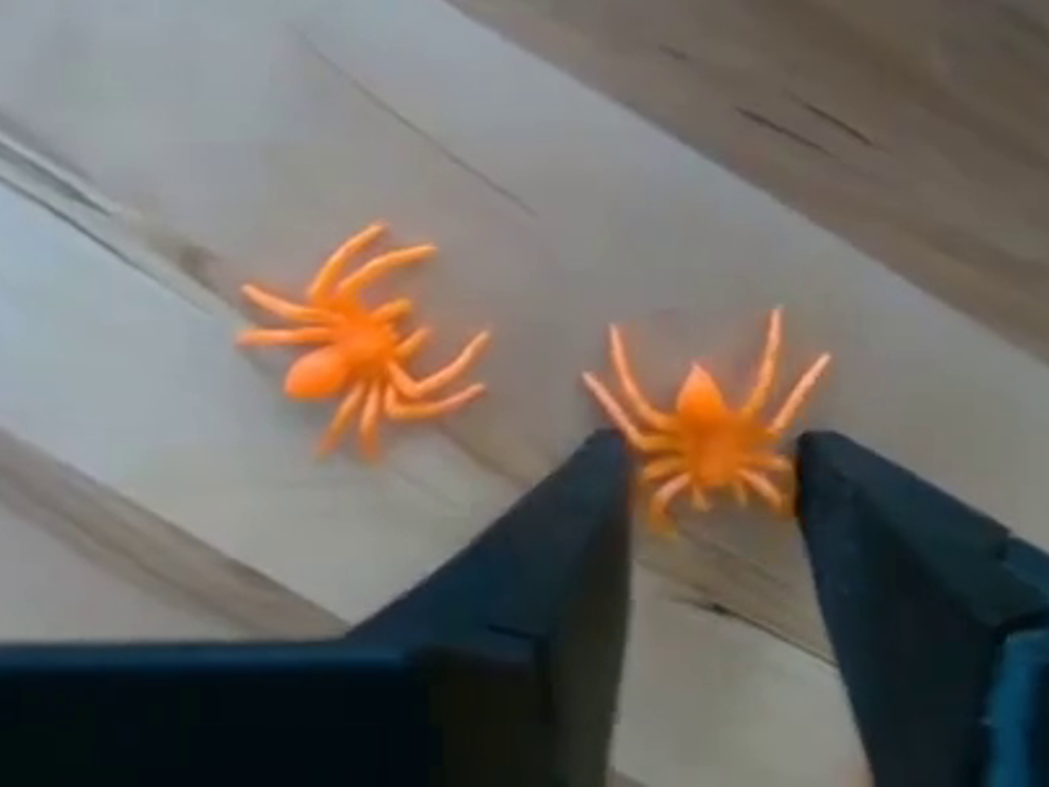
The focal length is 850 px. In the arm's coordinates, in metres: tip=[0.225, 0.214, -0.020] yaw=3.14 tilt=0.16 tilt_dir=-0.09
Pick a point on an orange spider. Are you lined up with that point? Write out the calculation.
Orange spider: pixel (699, 435)
Where the gripper would land: (731, 465)
Offset right in the picture ≈ -0.004 m
Offset up in the picture ≈ 0.004 m
Picture right, in the arm's axes = (cos(yaw), sin(yaw)) = (cos(3.14), sin(3.14)) = (-1.000, 0.002)
Picture up, in the arm's axes = (-sin(yaw), cos(yaw)) = (-0.002, -1.000)
Move = offset right × picture right + offset up × picture up = -0.004 × (-1.000, 0.002) + 0.004 × (-0.002, -1.000) = (0.004, -0.004) m
Goal = tip + move = (0.225, 0.214) + (0.004, -0.004) = (0.229, 0.210) m
Distance to move = √(0.004² + (-0.004)²) = 0.006 m
Lined up (within 0.02 m)? 0.006 < 0.02, so yes
